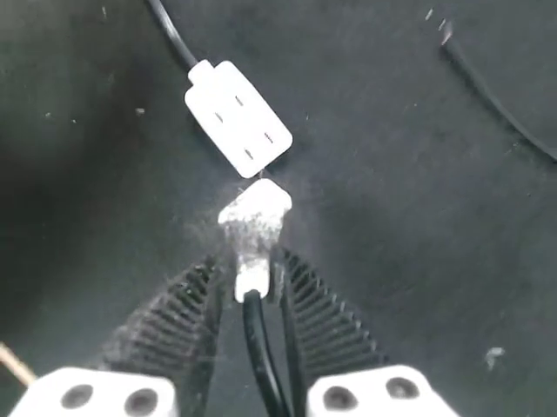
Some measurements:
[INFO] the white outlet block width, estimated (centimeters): 3
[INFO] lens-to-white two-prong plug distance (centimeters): 12
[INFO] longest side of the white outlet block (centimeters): 6
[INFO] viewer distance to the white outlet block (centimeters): 19
